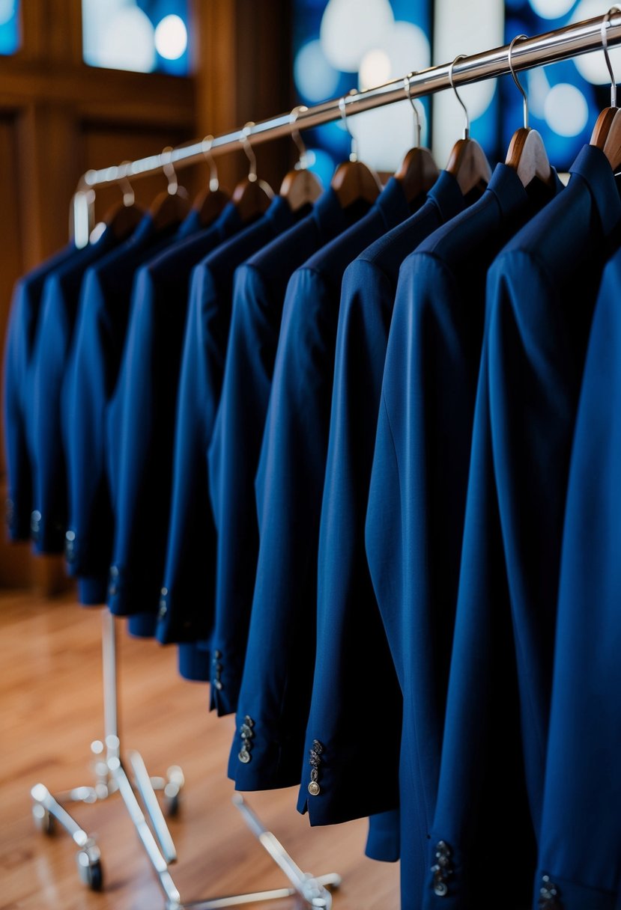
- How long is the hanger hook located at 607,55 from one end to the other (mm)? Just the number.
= 93
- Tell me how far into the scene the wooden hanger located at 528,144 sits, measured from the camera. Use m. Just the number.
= 1.386
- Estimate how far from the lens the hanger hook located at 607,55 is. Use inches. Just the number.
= 50.3
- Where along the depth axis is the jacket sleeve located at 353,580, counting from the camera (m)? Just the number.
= 1.356
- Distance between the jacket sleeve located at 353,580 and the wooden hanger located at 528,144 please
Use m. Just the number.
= 0.479
